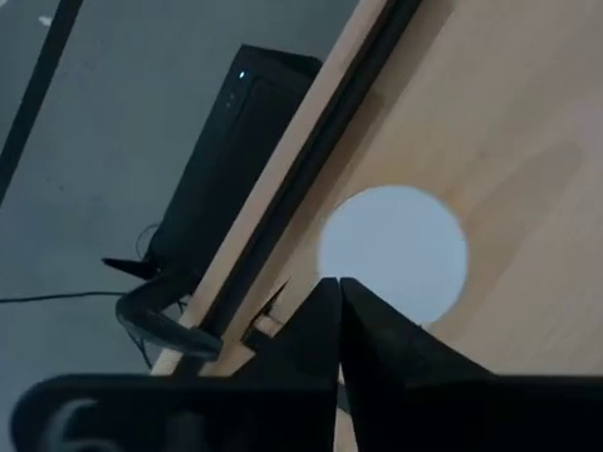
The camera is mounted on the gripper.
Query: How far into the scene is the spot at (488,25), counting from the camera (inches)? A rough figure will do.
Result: Its depth is about 6 in.
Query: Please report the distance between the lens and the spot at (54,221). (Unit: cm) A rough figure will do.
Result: The depth is 127 cm.
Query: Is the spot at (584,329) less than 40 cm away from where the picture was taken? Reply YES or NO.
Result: YES
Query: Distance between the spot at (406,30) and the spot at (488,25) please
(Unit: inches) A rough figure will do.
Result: 6 in or so.
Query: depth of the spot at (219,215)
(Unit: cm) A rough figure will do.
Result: That's 69 cm.
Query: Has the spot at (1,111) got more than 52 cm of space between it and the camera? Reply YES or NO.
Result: YES
